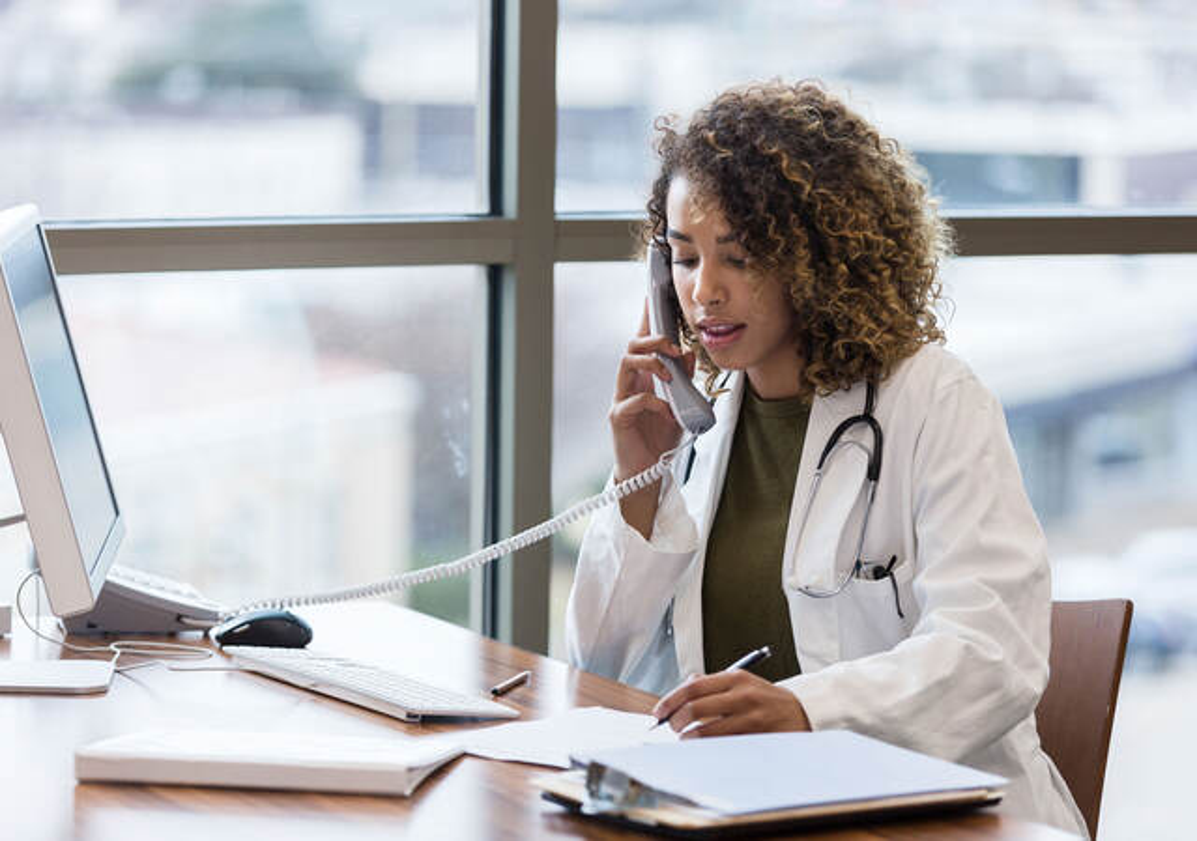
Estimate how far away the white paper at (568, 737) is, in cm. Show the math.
Edges: (466, 754), (651, 716)
Real span parallel to the image plane ~ 18.9 cm
Span in pixels = sqrt((651 - 466)**2 + (754 - 716)**2) = 189 px
Focal length ~ 2820 px
Distance from the camera = focal length * real span / span in pixels = 2820 * 18.9 / 189 = 282.0 cm
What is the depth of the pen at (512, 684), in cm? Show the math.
Edges: (490, 695), (531, 673)
Real span parallel to the image plane ~ 5.0 cm
Span in pixels = sqrt((531 - 490)**2 + (695 - 673)**2) = 47 px
Distance from the camera = focal length * real span / span in pixels = 2820 * 5.0 / 47 = 300.0 cm
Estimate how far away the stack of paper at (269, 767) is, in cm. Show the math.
Edges: (74, 753), (447, 765)
Real span parallel to the image plane ~ 34.9 cm
Span in pixels = sqrt((447 - 74)**2 + (765 - 753)**2) = 373 px
Distance from the camera = focal length * real span / span in pixels = 2820 * 34.9 / 373 = 263.9 cm
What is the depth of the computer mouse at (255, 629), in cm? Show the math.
Edges: (210, 631), (313, 632)
Real span parallel to the image plane ~ 11.7 cm
Span in pixels = sqrt((313 - 210)**2 + (632 - 631)**2) = 103 px
Distance from the camera = focal length * real span / span in pixels = 2820 * 11.7 / 103 = 320.3 cm
